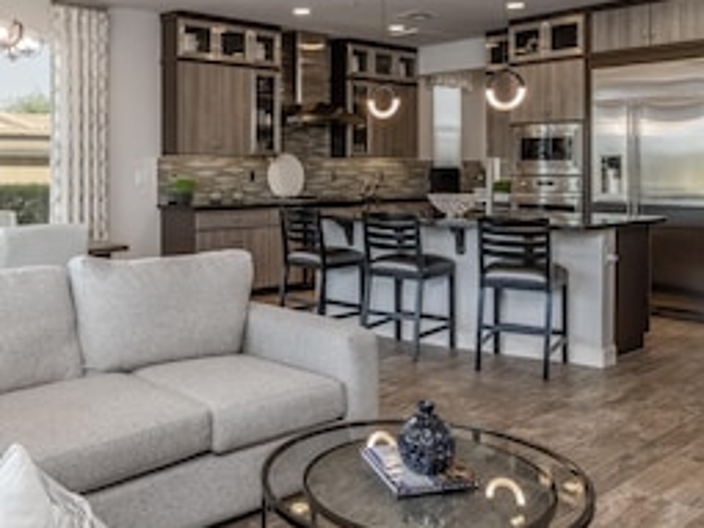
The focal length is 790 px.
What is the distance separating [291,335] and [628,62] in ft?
16.3

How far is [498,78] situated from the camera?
6.03 m

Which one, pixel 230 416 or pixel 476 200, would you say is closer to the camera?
pixel 230 416

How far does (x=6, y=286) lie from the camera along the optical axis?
2.88 meters

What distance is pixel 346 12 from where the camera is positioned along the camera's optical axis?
7.37 metres

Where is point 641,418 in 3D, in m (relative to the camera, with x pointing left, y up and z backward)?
(-1.44, -0.75, -4.18)

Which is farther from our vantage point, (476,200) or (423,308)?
(476,200)

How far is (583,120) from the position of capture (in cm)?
719

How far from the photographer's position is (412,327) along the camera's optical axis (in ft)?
19.2

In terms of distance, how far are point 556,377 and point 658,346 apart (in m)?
1.25

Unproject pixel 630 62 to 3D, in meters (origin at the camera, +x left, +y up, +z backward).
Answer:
(-2.41, 1.77, -6.87)

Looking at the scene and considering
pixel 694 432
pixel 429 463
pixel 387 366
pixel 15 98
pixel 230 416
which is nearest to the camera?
pixel 429 463

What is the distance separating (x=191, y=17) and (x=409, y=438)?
19.7 ft

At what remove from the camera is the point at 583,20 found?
712 centimetres

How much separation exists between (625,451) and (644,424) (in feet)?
1.43

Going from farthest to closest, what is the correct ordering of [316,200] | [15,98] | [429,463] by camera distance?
[316,200] > [15,98] > [429,463]

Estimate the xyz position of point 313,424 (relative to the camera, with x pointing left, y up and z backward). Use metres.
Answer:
(0.15, -0.57, -2.99)

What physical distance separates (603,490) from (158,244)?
5213mm

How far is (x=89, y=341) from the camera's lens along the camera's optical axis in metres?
3.04

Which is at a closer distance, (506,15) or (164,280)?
(164,280)

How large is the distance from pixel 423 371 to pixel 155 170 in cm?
367

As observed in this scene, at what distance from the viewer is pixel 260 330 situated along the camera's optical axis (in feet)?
11.0

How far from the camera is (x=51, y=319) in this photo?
116 inches
